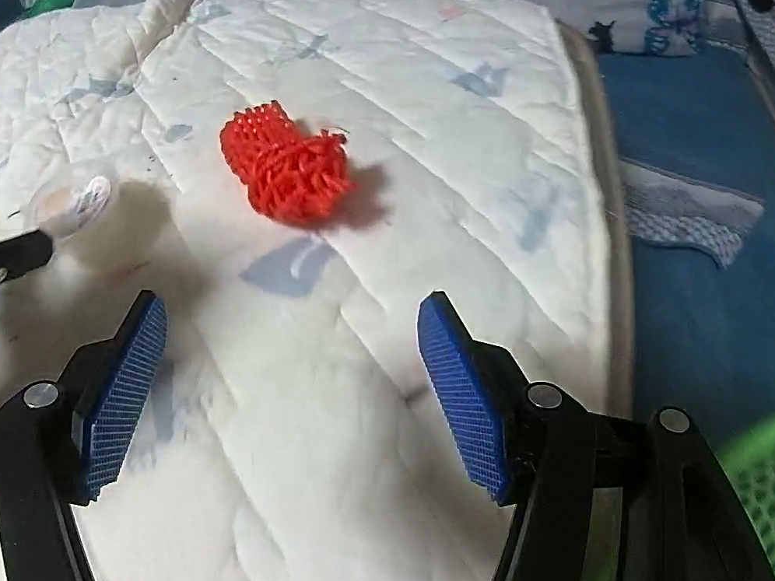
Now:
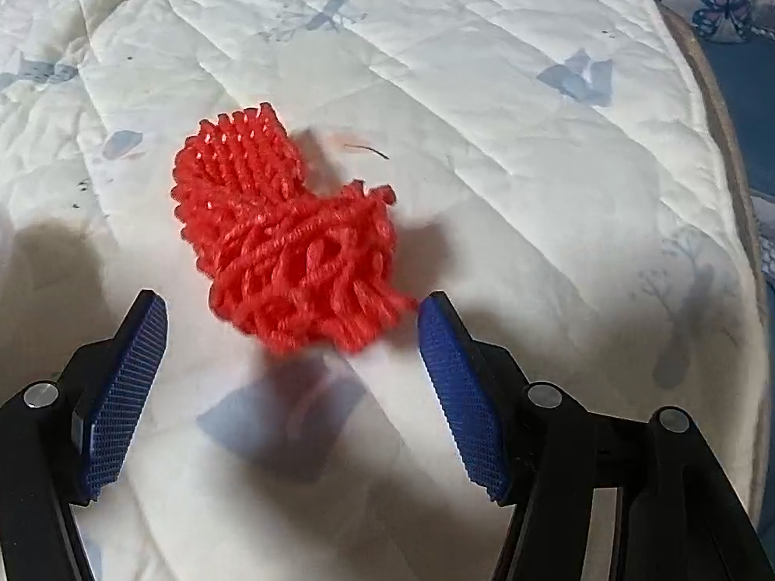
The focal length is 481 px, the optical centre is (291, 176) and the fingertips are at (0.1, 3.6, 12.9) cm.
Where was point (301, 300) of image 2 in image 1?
[297, 181]
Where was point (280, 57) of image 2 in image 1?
[281, 76]
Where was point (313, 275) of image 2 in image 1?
[302, 169]
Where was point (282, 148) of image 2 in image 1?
[284, 123]
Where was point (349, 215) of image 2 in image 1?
[320, 140]
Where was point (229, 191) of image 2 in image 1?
[255, 141]
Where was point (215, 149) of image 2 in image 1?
[244, 126]
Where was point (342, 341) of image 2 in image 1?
[319, 204]
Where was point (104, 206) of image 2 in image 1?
[169, 169]
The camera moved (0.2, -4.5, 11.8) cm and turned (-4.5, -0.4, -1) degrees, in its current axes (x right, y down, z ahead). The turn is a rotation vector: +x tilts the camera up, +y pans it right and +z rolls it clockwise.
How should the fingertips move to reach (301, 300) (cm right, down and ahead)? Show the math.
In image 1: (297, 181)
Lens distortion: small
With the camera's turn undone = (297, 181) rotated by (4.5, 0.4, 1) degrees = (301, 143)
Shift in y = 143 - 300 = -157 px
Pixels from centre = 143 - 176 = -33 px
Depth = (focal length * move down - pixels from centre * move ahead) / shift = (481 * (-4.5) - (-33) * 11.8) / (-157) = (-2164.5 - (-389.4)) / (-157) = -1775.1 / (-157) = 11.3 cm
Right of the camera = (x - centre x) * depth / focal length = (301 - 291) * 11.3 / 481 = 0.2 cm
Down from the camera = (y - centre y) * depth / focal length = (300 - 176) * 11.3 / 481 = 2.9 cm
Offset = (right, down, depth) - fingertips = (0.2, 2.9, 11.3) - (0.1, 3.6, 12.9) = (0.1, -0.7, -1.6) cm
Between the fingers? maybe
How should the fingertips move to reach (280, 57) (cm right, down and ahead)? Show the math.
In image 1: (281, 76)
Lens distortion: small
With the camera's turn undone = (281, 76) rotated by (4.5, 0.4, 1) degrees = (286, 36)
Shift in y = 36 - 57 = -21 px
Pixels from centre = 36 - 176 = -140 px
Depth = (focal length * move down - pixels from centre * move ahead) / shift = (481 * (-4.5) - (-140) * 11.8) / (-21) = (-2164.5 - (-1652)) / (-21) = -512.5 / (-21) = 24.4 cm
Right of the camera: about -0.6 cm
Down from the camera: about -6.2 cm
Offset = (right, down, depth) - fingertips = (-0.6, -6.2, 24.4) - (0.1, 3.6, 12.9) = (-0.7, -9.8, 11.5) cm
Between the fingers? no
